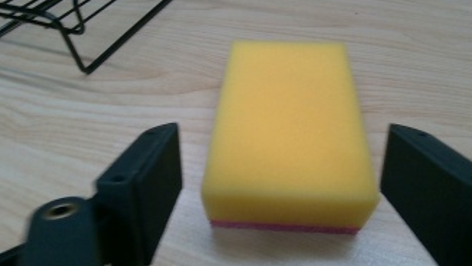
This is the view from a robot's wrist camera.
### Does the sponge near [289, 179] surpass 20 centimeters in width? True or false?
false

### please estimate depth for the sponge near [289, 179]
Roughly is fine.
13 centimeters

